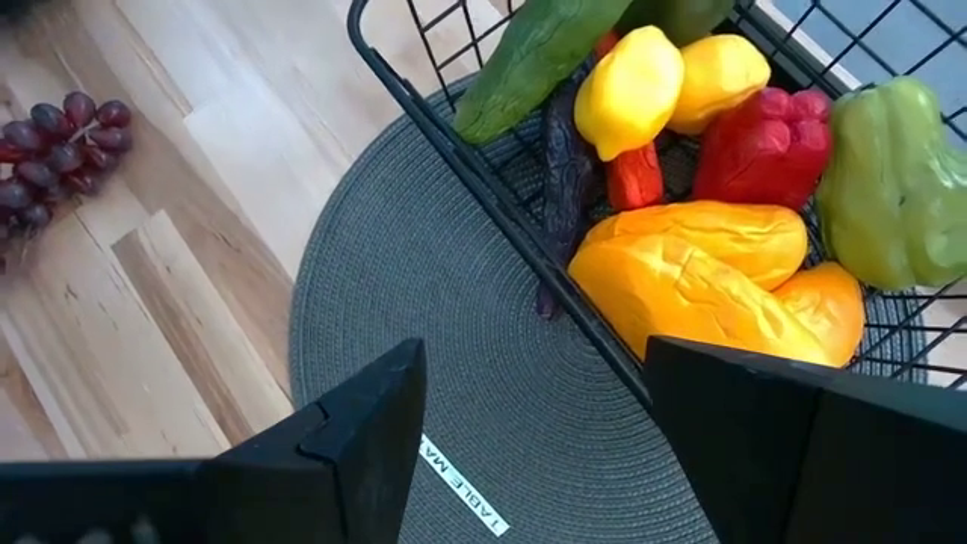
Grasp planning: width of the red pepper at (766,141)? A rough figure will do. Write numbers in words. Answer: six centimetres
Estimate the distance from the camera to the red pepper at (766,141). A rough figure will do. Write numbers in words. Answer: twenty-four centimetres
